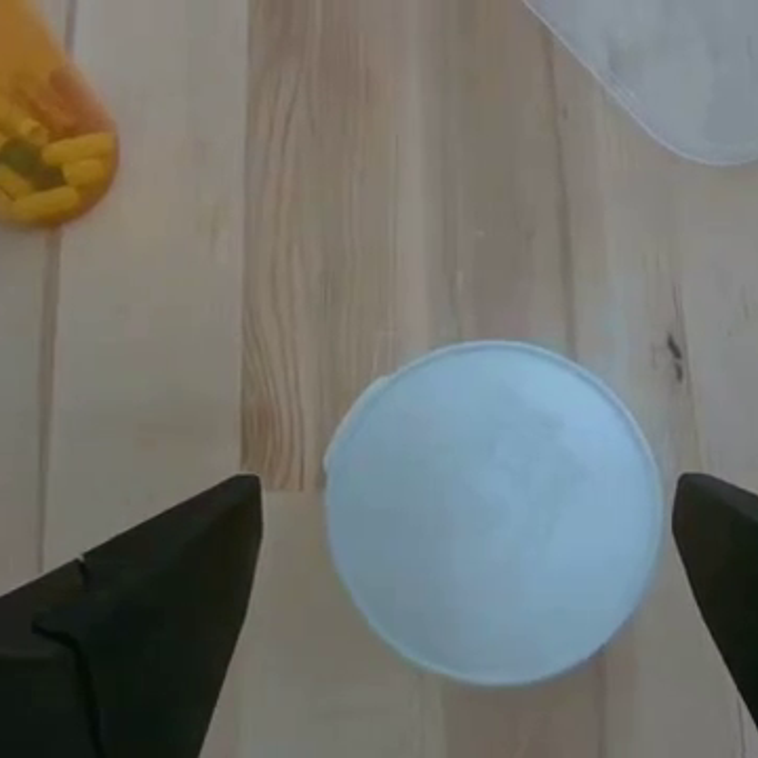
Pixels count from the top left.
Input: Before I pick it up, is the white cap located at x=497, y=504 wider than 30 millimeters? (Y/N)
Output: Y
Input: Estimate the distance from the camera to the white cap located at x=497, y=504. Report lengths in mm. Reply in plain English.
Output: It's 90 millimeters away.
